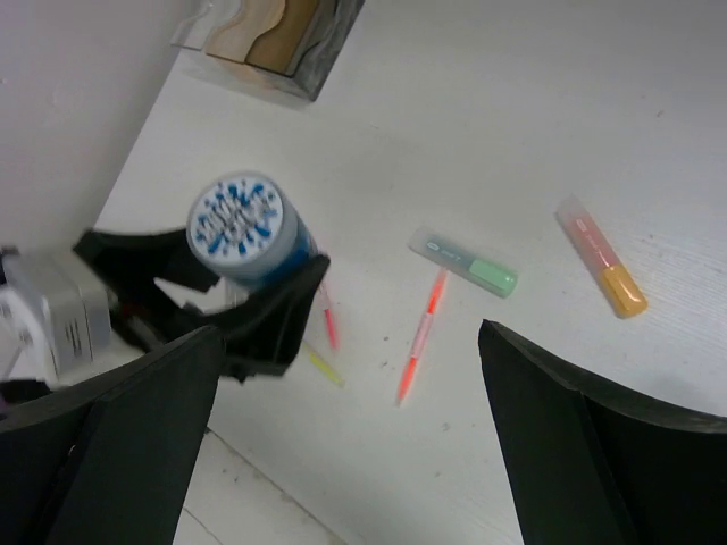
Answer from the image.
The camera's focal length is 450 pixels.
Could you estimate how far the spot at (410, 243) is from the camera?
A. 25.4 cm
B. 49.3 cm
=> B.
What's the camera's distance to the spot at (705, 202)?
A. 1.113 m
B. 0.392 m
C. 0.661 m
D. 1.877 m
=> B.
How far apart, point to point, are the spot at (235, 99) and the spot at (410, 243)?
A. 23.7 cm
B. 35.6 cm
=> B.
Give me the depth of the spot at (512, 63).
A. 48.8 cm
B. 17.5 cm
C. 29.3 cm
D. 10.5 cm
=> A.
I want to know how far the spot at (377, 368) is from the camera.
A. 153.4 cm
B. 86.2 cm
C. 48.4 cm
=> C.
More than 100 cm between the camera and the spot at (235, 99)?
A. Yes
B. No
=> B.
